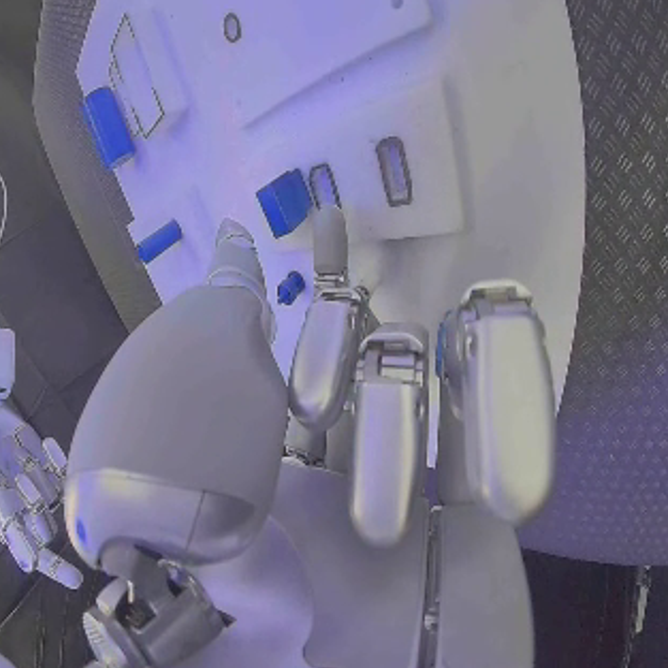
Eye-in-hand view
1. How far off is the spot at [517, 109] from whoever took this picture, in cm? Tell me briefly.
The camera is 8.5cm from the spot at [517, 109].
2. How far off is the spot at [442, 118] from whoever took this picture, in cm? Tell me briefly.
The camera is 9.4cm from the spot at [442, 118].
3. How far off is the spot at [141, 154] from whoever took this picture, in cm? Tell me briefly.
The camera is 20.2cm from the spot at [141, 154].
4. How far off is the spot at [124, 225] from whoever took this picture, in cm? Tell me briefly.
The camera is 30.3cm from the spot at [124, 225].
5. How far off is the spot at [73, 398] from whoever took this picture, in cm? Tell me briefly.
The camera is 85.1cm from the spot at [73, 398].
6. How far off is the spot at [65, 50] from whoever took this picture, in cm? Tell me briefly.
The camera is 17.6cm from the spot at [65, 50].
